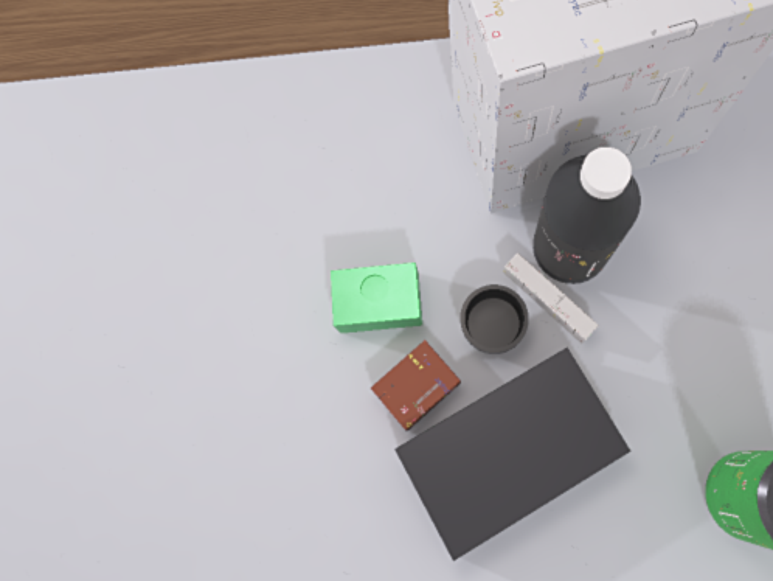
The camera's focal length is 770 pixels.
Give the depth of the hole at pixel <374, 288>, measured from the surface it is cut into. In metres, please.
0.005
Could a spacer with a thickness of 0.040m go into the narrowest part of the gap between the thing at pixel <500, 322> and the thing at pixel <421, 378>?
Nope.
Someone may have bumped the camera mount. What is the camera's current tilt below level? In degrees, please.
77
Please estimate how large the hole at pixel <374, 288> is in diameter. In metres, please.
0.022
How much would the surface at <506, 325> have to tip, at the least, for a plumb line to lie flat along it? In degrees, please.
90
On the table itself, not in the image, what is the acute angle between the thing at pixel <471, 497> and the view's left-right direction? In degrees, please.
28
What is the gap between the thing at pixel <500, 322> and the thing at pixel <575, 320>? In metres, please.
0.010
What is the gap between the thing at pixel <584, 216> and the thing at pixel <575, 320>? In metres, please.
0.008
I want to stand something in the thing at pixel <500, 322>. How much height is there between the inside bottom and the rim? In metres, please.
0.026
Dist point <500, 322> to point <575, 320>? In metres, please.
0.063
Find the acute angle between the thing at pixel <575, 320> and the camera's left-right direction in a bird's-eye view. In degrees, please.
45
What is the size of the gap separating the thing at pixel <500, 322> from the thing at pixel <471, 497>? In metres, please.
0.021
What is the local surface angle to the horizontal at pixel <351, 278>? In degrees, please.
1
